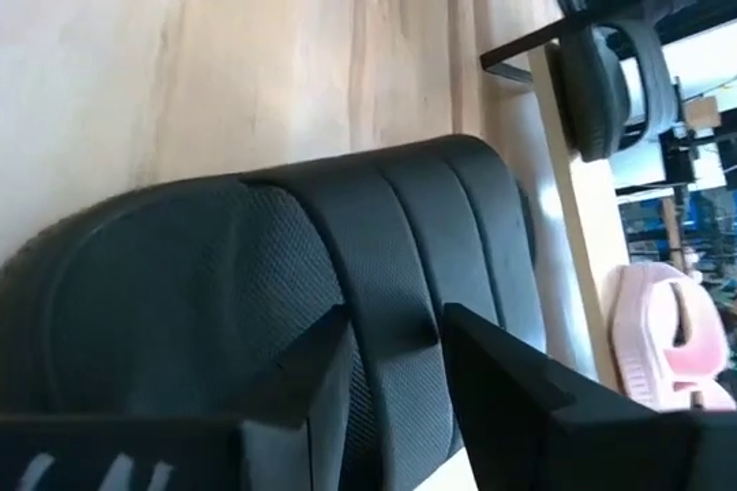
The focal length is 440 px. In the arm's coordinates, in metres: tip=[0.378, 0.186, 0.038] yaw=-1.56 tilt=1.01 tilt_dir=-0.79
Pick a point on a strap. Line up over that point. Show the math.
Strap: at (381, 205)
Going straight down, the gripper lands at: (406, 321)
Error right in the picture ~ -0.011 m
Error up in the picture ~ 0.027 m
Picture right, in the arm's axes = (cos(yaw), sin(yaw)) = (cos(-1.56), sin(-1.56)) = (0.011, -1.000)
Picture up, in the arm's axes = (-sin(yaw), cos(yaw)) = (1.000, 0.011)
Move = error right * picture right + error up * picture up = -0.011 * (0.011, -1.000) + 0.027 * (1.000, 0.011) = (0.027, 0.011) m
New position = tip + move = (0.378, 0.186) + (0.027, 0.011) = (0.405, 0.197) m
Length of the move = sqrt(0.027**2 + 0.011**2) = 0.029 m
Already lined up (within 0.02 m)? 0.029 >= 0.02, so no
